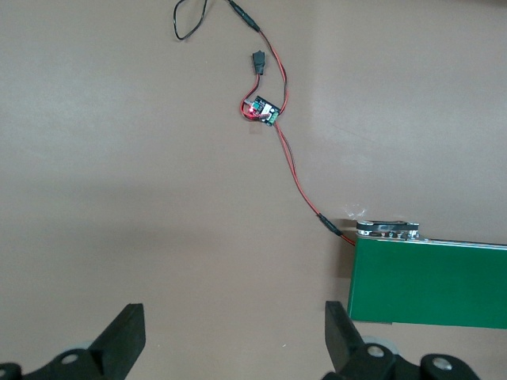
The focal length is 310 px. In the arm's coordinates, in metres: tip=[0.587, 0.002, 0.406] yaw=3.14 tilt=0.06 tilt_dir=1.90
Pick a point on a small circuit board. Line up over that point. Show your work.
Small circuit board: pixel (261, 108)
Spot straight below the gripper: (246, 194)
Gap right in the picture ≈ 0.032 m
Gap up in the picture ≈ 0.155 m
Picture right, in the arm's axes = (cos(yaw), sin(yaw)) = (cos(3.14), sin(3.14)) = (-1.000, 0.002)
Picture up, in the arm's axes = (-sin(yaw), cos(yaw)) = (-0.002, -1.000)
Move = gap right × picture right + gap up × picture up = 0.032 × (-1.000, 0.002) + 0.155 × (-0.002, -1.000) = (-0.032, -0.155) m
New position = tip + move = (0.587, 0.002) + (-0.032, -0.155) = (0.555, -0.153) m
Length of the move = √((-0.032)² + (-0.155)²) = 0.158 m
Lined up before moving (within 0.02 m)? 0.158 ≥ 0.02, so no
